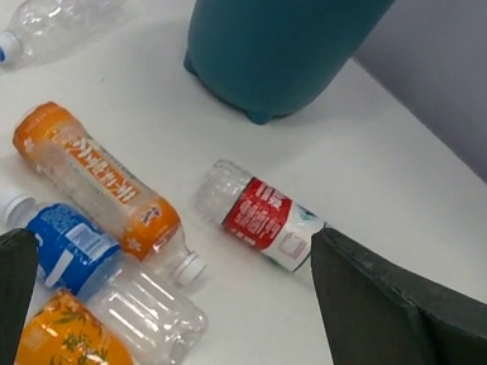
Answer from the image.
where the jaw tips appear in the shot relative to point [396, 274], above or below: above
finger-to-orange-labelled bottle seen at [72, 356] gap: 22.9 cm
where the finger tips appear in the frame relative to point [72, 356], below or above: above
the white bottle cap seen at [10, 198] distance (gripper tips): 32.0 cm
